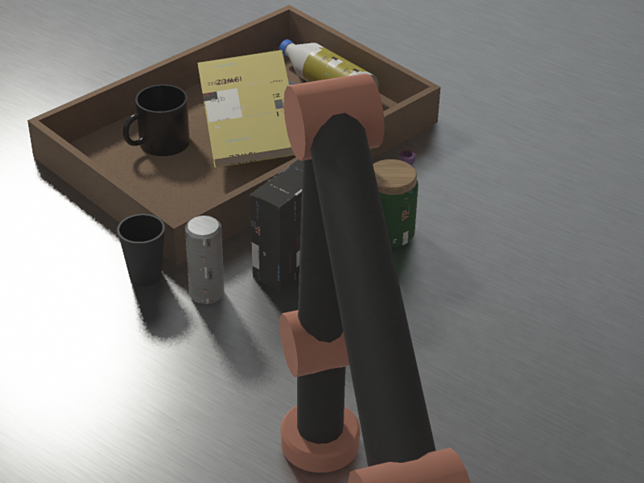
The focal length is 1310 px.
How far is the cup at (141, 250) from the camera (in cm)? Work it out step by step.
Real size ≈ 10.8 cm
Edge pixels: (141, 214), (141, 285)
Size in pixels = 285 - 214 = 71 px
Depth = focal length · real size / size in pixels = 1310 · 10.8 / 71 = 199.3 cm
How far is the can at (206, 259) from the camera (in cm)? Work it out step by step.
Real size ≈ 5.1 cm
Edge pixels: (188, 260), (222, 259)
Size in pixels = √((222 - 188)² + (260 - 259)²) = 34 px
Depth = focal length · real size / size in pixels = 1310 · 5.1 / 34 = 196.5 cm
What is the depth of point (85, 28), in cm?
261.7
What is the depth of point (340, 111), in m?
1.367
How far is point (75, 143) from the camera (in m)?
2.301
